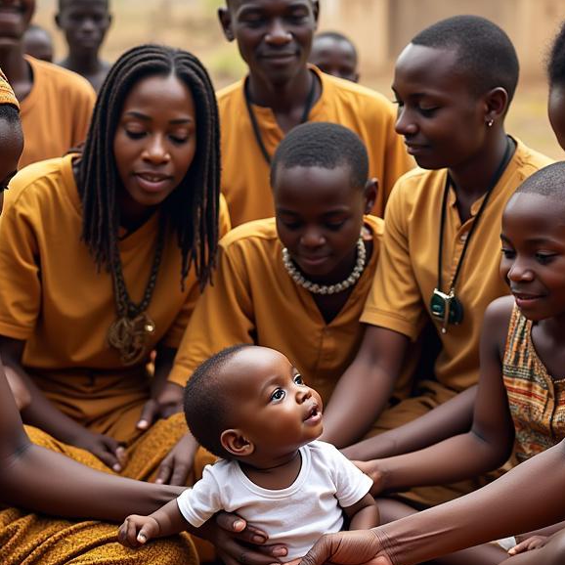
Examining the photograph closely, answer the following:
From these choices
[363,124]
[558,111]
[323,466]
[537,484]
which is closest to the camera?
[558,111]

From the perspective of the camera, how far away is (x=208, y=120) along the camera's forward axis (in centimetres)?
484

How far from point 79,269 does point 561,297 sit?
1.91 m

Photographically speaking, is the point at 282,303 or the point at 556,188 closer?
the point at 556,188

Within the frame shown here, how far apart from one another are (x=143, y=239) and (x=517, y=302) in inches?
63.8

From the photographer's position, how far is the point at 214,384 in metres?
3.67

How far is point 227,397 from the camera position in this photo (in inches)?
143

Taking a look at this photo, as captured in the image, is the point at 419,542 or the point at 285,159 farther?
the point at 285,159

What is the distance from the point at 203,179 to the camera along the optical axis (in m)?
4.86

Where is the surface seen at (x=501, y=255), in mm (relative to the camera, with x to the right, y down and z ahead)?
(788, -97, 4555)

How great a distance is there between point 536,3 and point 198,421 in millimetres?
17951

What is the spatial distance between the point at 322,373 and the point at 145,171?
1.05 m

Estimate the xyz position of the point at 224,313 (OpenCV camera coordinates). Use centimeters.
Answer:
(-22, 12, 491)

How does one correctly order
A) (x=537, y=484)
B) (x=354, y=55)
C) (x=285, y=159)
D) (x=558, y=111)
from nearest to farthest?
(x=558, y=111), (x=537, y=484), (x=285, y=159), (x=354, y=55)

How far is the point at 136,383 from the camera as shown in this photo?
5146 millimetres

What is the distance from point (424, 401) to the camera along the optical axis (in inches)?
187

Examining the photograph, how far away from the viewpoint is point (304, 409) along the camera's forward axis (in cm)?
365

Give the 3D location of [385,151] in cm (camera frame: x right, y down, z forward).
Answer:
(50, -63, 614)

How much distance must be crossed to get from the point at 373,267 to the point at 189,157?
83 centimetres

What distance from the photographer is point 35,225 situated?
483cm

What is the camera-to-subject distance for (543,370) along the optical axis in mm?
4030

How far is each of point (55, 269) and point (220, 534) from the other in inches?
61.0

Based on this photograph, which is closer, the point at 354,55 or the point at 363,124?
the point at 363,124
